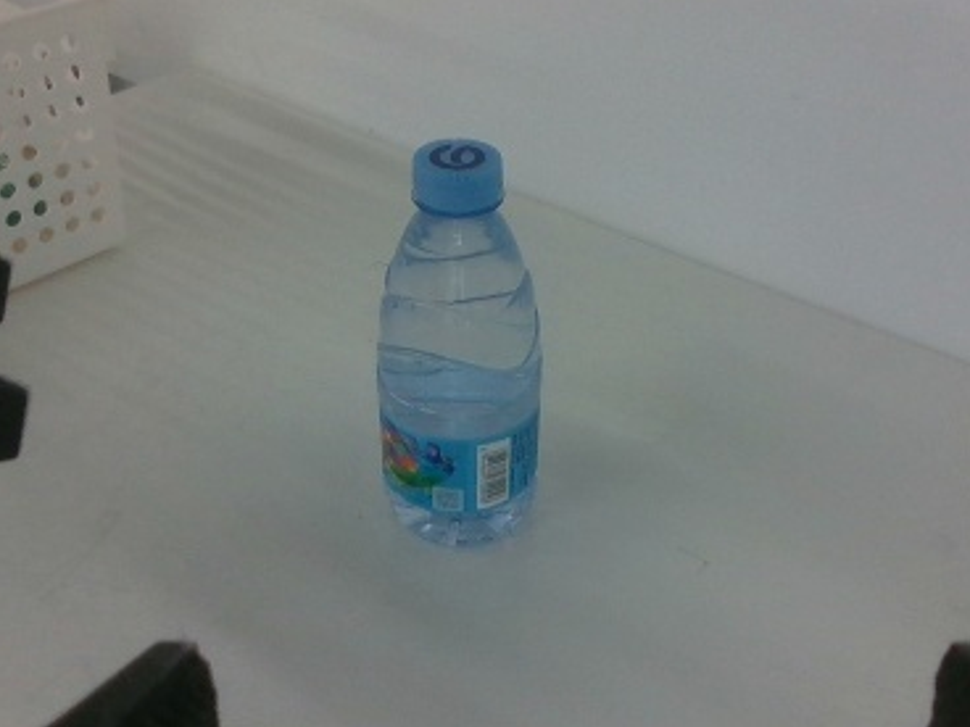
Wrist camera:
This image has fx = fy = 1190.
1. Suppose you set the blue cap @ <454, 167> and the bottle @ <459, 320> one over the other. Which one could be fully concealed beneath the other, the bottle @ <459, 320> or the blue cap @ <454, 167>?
The blue cap
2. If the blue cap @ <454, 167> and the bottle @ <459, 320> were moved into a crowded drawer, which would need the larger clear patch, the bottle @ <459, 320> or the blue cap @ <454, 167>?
The bottle
